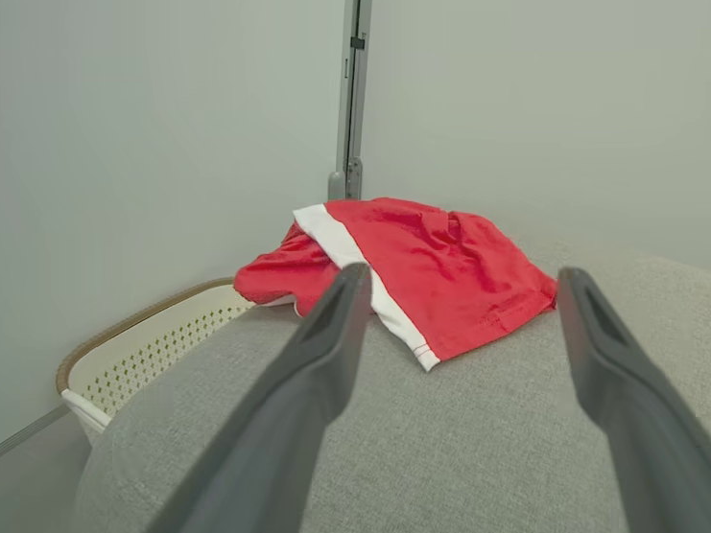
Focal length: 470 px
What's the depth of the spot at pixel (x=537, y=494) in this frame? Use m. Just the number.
0.246

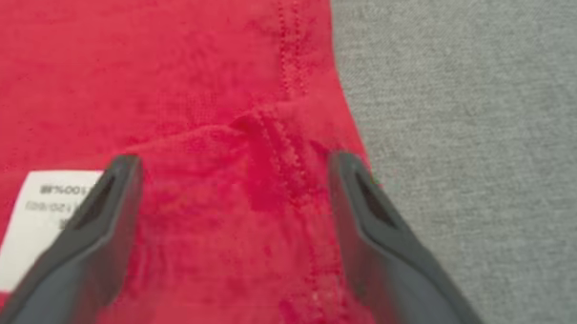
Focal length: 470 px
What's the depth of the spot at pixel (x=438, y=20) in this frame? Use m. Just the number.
0.175

